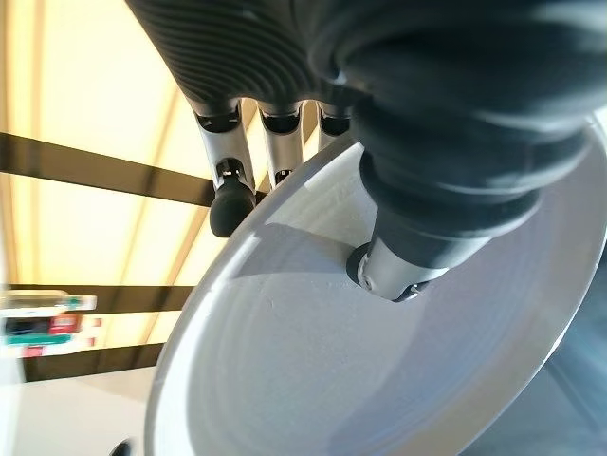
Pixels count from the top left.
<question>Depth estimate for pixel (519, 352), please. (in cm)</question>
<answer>From the lens, pixel (519, 352) is about 19.3 cm away.</answer>
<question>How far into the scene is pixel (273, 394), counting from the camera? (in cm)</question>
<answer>Pixel (273, 394) sits 14.7 cm from the camera.</answer>
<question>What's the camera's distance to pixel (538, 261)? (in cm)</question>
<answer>Pixel (538, 261) has a depth from the camera of 17.5 cm.</answer>
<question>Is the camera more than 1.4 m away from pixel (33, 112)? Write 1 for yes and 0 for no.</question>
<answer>0</answer>
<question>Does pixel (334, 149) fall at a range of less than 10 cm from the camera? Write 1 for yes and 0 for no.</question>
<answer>1</answer>
